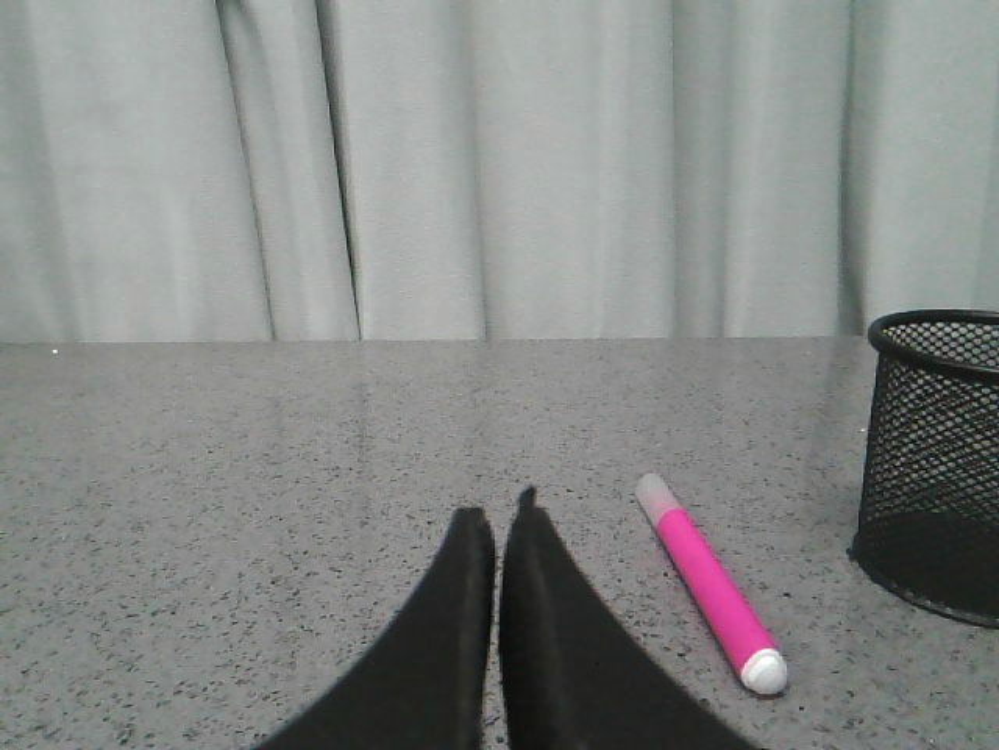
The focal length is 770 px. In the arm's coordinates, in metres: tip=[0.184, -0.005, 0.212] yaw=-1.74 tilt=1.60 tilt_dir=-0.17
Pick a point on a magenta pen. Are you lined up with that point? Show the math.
Magenta pen: pixel (754, 657)
Spot straight below the gripper: below the picture
Gap right in the picture ≈ 0.076 m
Gap up in the picture ≈ 0.101 m
Picture right, in the arm's axes = (cos(yaw), sin(yaw)) = (cos(-1.74), sin(-1.74)) = (-0.168, -0.986)
Picture up, in the arm's axes = (-sin(yaw), cos(yaw)) = (0.986, -0.168)
Move = gap right × picture right + gap up × picture up = 0.076 × (-0.168, -0.986) + 0.101 × (0.986, -0.168) = (0.087, -0.092) m
New position = tip + move = (0.184, -0.005) + (0.087, -0.092) = (0.271, -0.097) m
Length of the move = √(0.087² + (-0.092)²) = 0.127 m
Lined up (within 0.02 m)? 0.127 ≥ 0.02, so no
